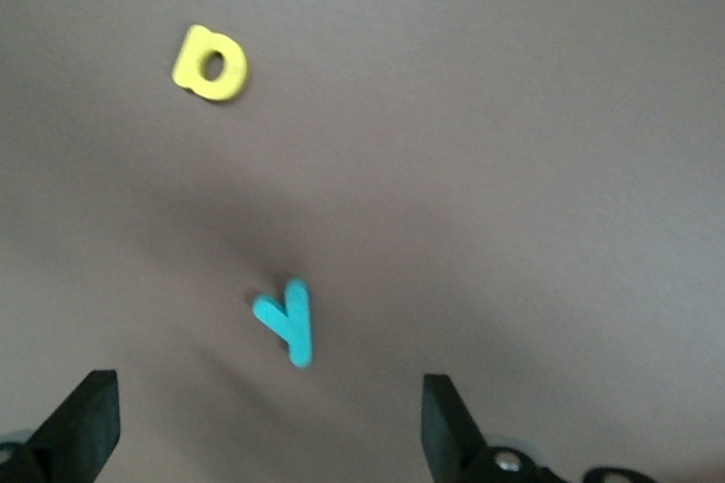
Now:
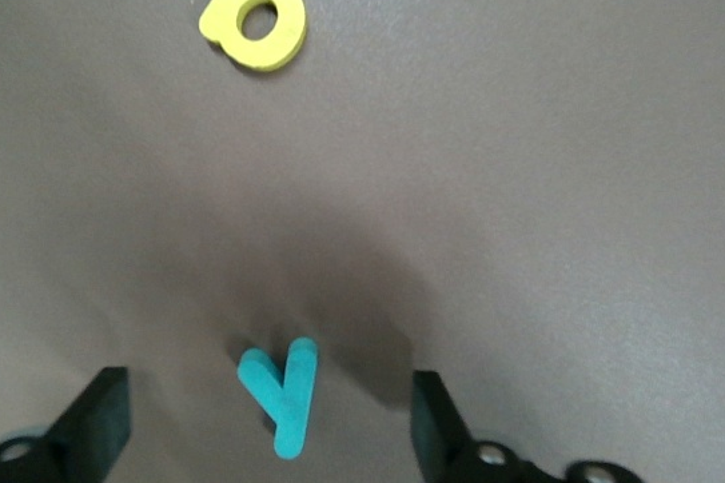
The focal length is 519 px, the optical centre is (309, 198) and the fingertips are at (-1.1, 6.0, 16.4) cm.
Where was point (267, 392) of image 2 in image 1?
[278, 322]
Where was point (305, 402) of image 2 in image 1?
[305, 325]
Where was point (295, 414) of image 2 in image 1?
[300, 334]
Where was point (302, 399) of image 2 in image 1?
[303, 323]
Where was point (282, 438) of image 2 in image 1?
[294, 352]
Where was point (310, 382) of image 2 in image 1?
[306, 310]
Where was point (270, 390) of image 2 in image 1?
[279, 320]
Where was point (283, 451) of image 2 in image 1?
[298, 361]
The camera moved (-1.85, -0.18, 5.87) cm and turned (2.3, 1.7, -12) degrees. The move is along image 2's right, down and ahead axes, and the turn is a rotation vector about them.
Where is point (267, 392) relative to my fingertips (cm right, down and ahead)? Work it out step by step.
Same point in image 1: (278, 322)
Lens distortion: small
Without the rotation = (278, 322) rotated by (-2.3, -1.7, 12) degrees = (235, 334)
Disparity in y = 334 - 392 = -58 px
Pixels from centre = 334 - 198 = 136 px
Depth = (focal length * move down - pixels from centre * move ahead) / disparity = (519 * (-0.18) - 136 * 5.87) / (-58) = (-93.42 - 798.32) / (-58) = -891.74 / (-58) = 15.4 cm
Right of the camera = (x - centre x) * depth / focal length = (267 - 309) * 15.4 / 519 = -1.2 cm
Down from the camera = (y - centre y) * depth / focal length = (392 - 198) * 15.4 / 519 = 5.8 cm
From the fingertips = (right, down, depth) - fingertips = (-1.2, 5.8, 15.4) - (-1.1, 6.0, 16.4) = (-0.1, -0.2, -1.0) cm
Between the fingers? yes
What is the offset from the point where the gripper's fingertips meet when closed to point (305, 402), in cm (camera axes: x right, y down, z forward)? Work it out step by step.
Same point in image 1: (305, 325)
Lens distortion: small
Without the rotation = (305, 325) rotated by (-2.3, -1.7, 12) degrees = (261, 342)
Disparity in y = 342 - 402 = -60 px
Pixels from centre = 342 - 198 = 144 px
Depth = (focal length * move down - pixels from centre * move ahead) / disparity = (519 * (-0.18) - 144 * 5.87) / (-60) = (-93.42 - 845.28) / (-60) = -938.7 / (-60) = 15.6 cm
Right of the camera = (x - centre x) * depth / focal length = (305 - 309) * 15.6 / 519 = -0.1 cm
Down from the camera = (y - centre y) * depth / focal length = (402 - 198) * 15.6 / 519 = 6.1 cm
From the fingertips = (right, down, depth) - fingertips = (-0.1, 6.1, 15.6) - (-1.1, 6.0, 16.4) = (1.0, 0.1, -0.8) cm
Between the fingers? yes
